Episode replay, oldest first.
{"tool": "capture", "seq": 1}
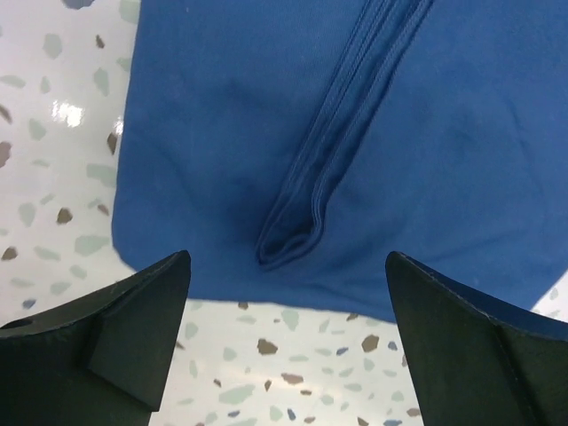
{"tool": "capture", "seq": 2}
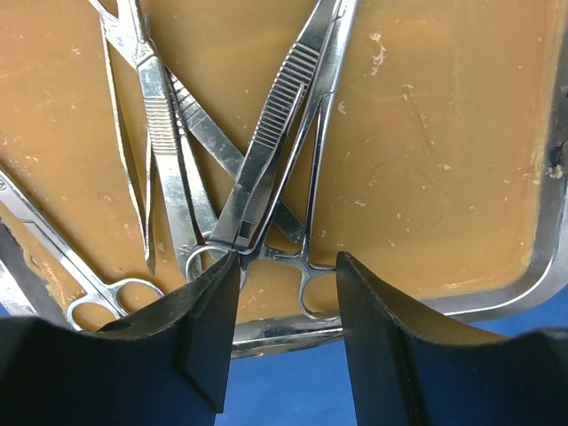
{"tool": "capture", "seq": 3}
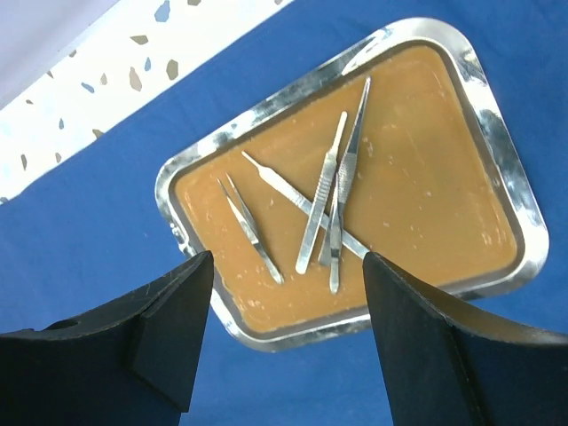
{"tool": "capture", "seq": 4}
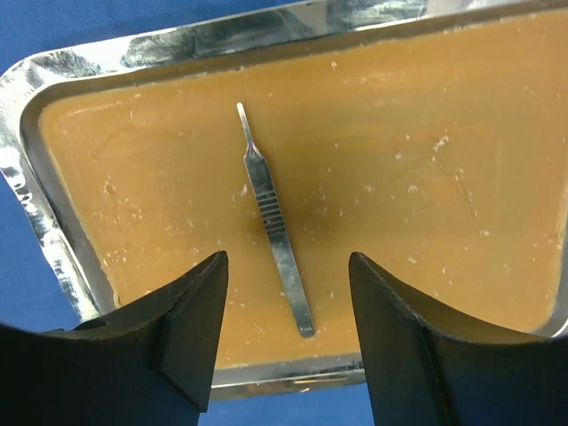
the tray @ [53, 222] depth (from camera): 15.5 centimeters
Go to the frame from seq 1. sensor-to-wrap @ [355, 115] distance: 15.6 centimeters
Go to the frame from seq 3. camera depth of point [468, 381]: 6.3 centimeters
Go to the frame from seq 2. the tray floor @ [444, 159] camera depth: 13.6 centimeters
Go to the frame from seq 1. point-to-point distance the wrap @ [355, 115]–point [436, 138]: 4.0 centimeters
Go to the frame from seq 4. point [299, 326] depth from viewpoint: 18.8 centimeters
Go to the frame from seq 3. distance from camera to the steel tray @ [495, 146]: 20.8 centimeters
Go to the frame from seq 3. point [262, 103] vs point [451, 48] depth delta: 4.4 centimeters
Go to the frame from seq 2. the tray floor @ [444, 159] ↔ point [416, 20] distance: 5.1 centimeters
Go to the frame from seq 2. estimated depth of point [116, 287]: 16.6 centimeters
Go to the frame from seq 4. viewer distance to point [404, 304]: 8.8 centimeters
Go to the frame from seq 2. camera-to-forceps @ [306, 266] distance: 16.0 centimeters
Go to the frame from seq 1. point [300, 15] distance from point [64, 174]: 16.5 centimeters
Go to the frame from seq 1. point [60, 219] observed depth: 22.1 centimeters
